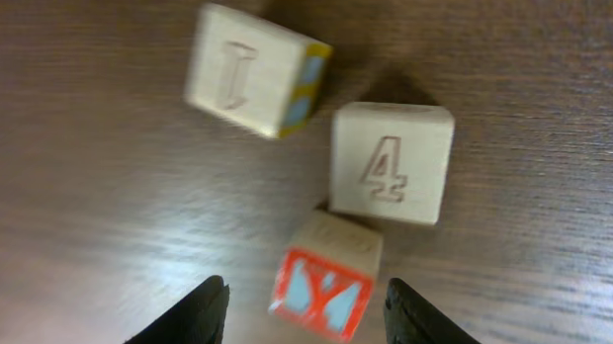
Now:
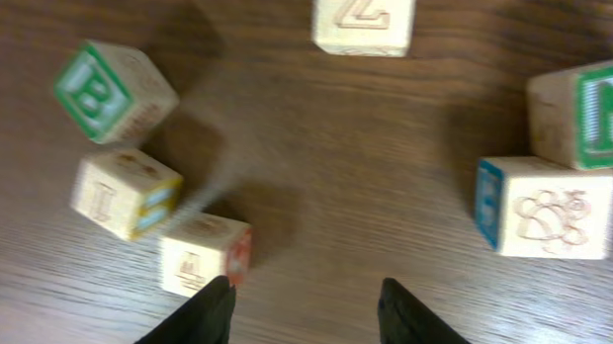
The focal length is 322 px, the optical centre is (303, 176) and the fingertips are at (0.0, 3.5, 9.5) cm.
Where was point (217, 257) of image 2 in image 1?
[436, 136]
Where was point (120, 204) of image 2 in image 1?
[264, 72]
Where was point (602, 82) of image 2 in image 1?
out of view
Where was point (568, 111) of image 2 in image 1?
out of view
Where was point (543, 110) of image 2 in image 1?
out of view
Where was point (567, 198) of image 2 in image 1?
out of view
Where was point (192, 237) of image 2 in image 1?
[382, 113]
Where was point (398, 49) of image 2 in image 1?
out of view
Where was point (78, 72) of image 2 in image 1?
out of view
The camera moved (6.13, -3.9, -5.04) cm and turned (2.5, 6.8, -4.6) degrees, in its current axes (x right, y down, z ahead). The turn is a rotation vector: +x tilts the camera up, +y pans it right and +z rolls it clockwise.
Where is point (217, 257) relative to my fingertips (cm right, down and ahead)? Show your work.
In image 1: (436, 136)
Lens distortion: small
Without the rotation = (436, 136) rotated by (-2.5, -6.8, 4.6) degrees = (395, 160)
Shift in x = 395 − 217 = 178 px
Pixels from centre = 395 − 303 = 92 px
Depth = (focal length × move right − pixels from centre × move ahead) ÷ shift = (322 × 6.13 − 92 × (-5.04)) ÷ 178 = (1973.86 − (-463.68)) ÷ 178 = 2437.54 ÷ 178 = 13.7 cm
Right of the camera = (x − centre x) × depth ÷ focal length = (217 − 303) × 13.7 ÷ 322 = -3.7 cm
Down from the camera = (y − centre y) × depth ÷ focal length = (257 − 176) × 13.7 ÷ 322 = 3.4 cm
Offset = (right, down, depth) − fingertips = (-3.7, 3.4, 13.7) − (0.0, 3.5, 9.5) = (-3.7, -0.1, 4.2) cm
Between the fingers? no
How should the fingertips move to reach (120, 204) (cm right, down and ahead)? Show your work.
In image 1: (264, 72)
Lens distortion: small
Without the rotation = (264, 72) rotated by (-2.5, -6.8, 4.6) degrees = (233, 81)
Shift in y = 81 − 204 = -123 px
Pixels from centre = 81 − 176 = -95 px
Depth = (focal length × move down − pixels from centre × move ahead) ÷ shift = (322 × (-3.9) − (-95) × (-5.04)) ÷ (-123) = (-1255.8 − 478.8) ÷ (-123) = -1734.6 ÷ (-123) = 14.1 cm
Right of the camera = (x − centre x) × depth ÷ focal length = (120 − 303) × 14.1 ÷ 322 = -8.0 cm
Down from the camera = (y − centre y) × depth ÷ focal length = (204 − 176) × 14.1 ÷ 322 = 1.2 cm
Offset = (right, down, depth) − fingertips = (-8.0, 1.2, 14.1) − (0.0, 3.5, 9.5) = (-8.0, -2.3, 4.6) cm
Between the fingers? no
